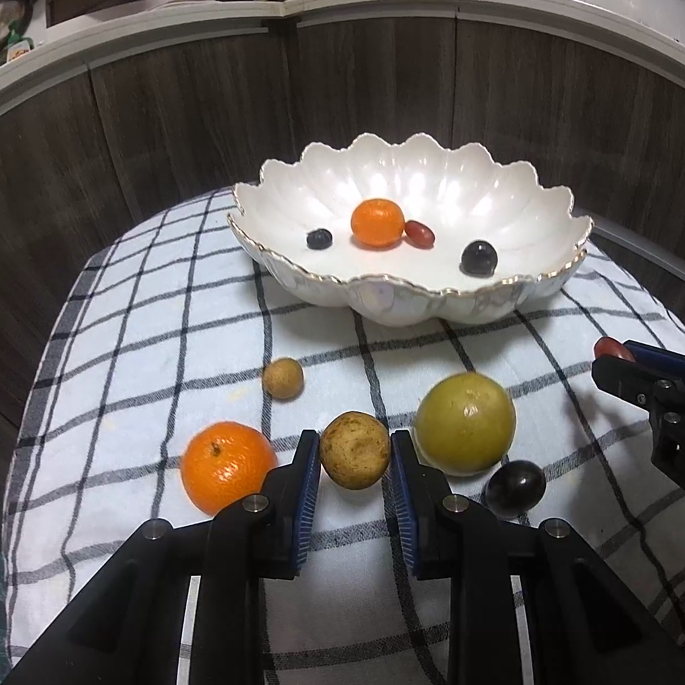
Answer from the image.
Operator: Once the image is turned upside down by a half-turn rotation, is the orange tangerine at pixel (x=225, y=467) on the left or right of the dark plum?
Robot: right
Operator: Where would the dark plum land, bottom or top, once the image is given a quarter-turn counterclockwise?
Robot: top
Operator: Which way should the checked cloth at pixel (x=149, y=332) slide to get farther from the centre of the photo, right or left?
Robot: left
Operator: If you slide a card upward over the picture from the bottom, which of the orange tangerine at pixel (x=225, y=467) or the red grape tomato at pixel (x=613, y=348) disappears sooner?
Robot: the orange tangerine
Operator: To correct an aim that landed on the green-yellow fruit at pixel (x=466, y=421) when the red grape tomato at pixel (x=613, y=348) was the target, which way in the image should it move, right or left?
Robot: right
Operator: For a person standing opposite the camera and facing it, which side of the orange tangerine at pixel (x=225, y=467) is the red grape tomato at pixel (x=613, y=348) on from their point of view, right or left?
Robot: left
